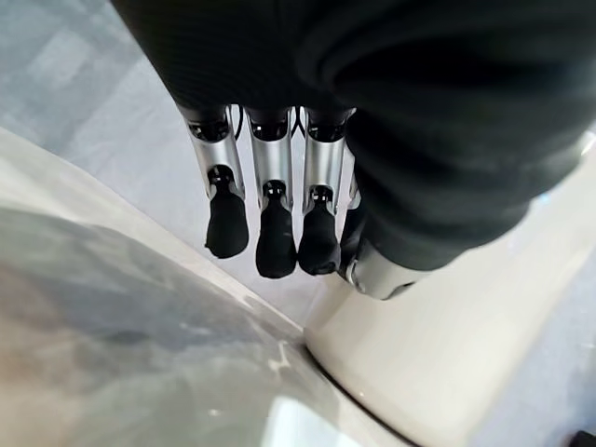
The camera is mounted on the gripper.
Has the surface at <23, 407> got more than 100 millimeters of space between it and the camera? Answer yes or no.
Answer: no
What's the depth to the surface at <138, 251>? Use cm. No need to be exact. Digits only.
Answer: 15
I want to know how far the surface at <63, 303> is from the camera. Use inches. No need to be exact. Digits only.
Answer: 3
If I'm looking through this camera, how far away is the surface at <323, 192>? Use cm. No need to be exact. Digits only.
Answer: 14
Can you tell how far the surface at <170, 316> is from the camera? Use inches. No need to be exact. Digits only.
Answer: 4
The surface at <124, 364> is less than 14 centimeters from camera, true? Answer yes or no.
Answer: yes
